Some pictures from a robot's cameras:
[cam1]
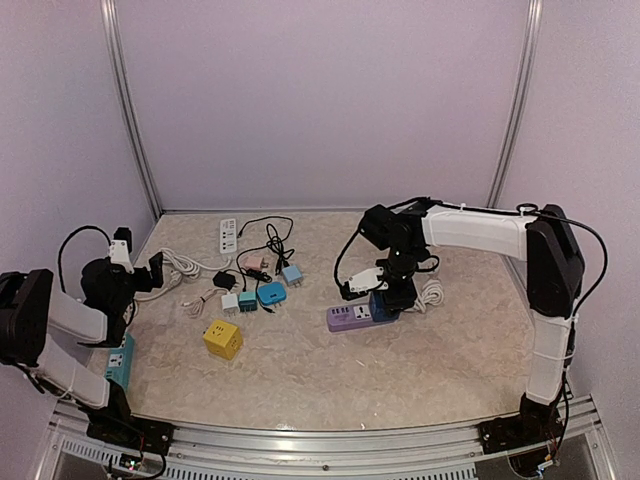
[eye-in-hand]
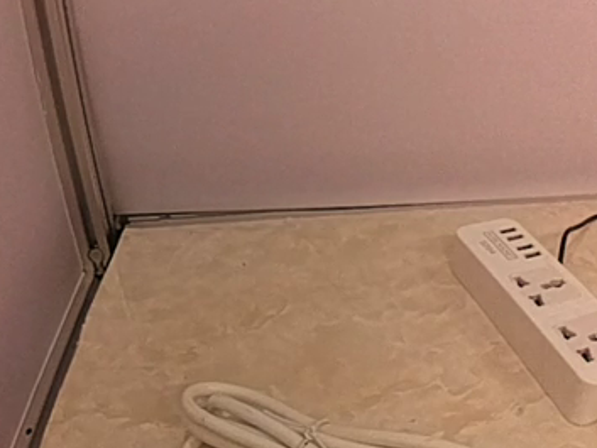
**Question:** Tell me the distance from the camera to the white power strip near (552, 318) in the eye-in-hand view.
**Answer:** About 30.8 centimetres.

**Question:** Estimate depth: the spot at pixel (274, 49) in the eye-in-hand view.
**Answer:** About 44.9 centimetres.

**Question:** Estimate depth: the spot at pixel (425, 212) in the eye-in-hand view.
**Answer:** About 47.3 centimetres.

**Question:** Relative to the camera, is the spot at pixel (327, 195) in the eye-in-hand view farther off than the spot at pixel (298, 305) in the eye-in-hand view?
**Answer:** Yes.

